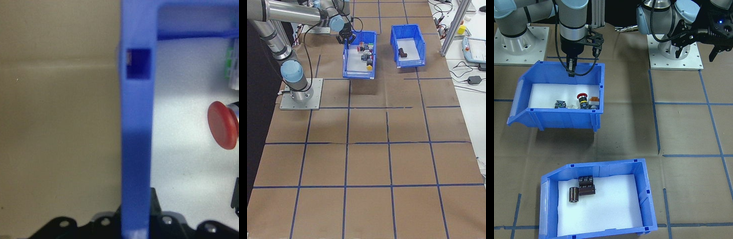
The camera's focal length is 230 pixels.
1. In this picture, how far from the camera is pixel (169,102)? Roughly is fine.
Close to 25 cm.
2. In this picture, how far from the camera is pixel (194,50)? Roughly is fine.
Close to 23 cm.
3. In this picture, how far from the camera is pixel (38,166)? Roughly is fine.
Close to 30 cm.
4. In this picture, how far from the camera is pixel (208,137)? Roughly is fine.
Close to 26 cm.
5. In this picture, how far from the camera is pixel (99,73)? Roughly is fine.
Close to 27 cm.
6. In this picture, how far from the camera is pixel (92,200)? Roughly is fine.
Close to 31 cm.
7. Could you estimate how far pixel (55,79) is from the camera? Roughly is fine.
27 cm from the camera.
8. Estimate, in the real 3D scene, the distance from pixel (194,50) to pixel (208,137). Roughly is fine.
I'd say 10 cm.
